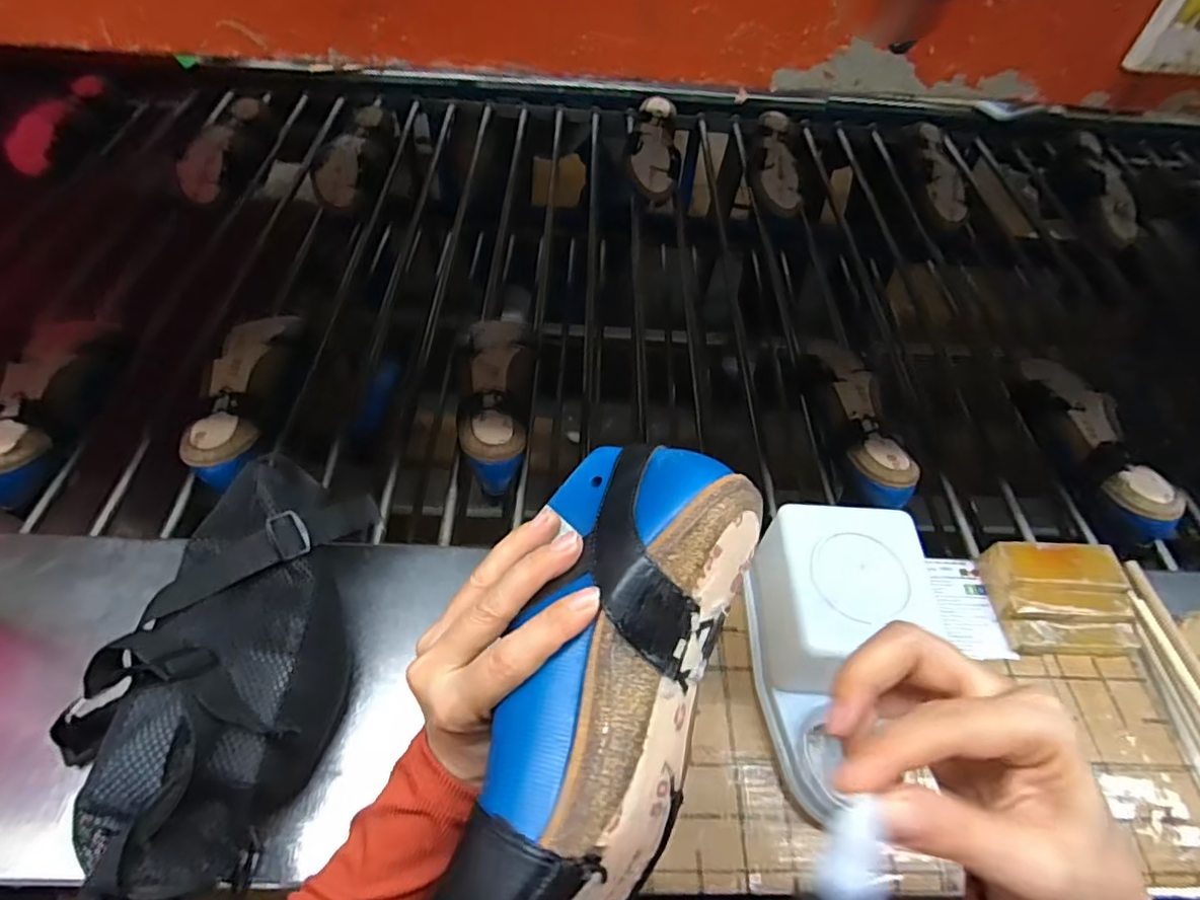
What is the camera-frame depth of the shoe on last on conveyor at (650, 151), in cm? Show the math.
Opposite edges: (653, 95), (653, 205)
True span parallel to the image plane ≈ 18.1 cm
Apparent span = 205 − 95 = 110 px
Focal length ≈ 600 px
Distance = focal length × true span / apparent span = 600 × 18.1 / 110 = 98.7 cm
